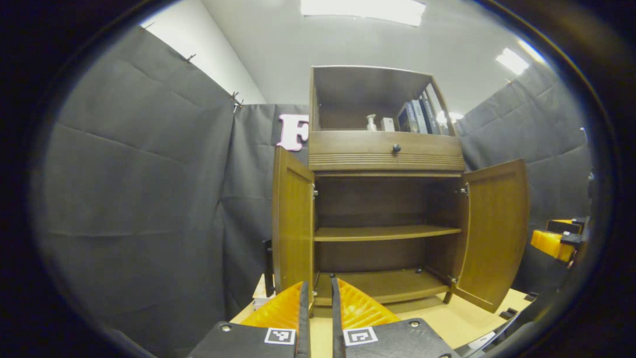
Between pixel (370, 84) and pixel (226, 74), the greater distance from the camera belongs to pixel (226, 74).
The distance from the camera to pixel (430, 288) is 52.0 cm.
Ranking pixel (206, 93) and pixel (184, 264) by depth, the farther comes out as pixel (206, 93).
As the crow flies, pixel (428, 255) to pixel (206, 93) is 171.7 cm.
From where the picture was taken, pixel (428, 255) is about 75.8 cm away.
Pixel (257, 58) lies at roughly 182.2 cm from the camera.
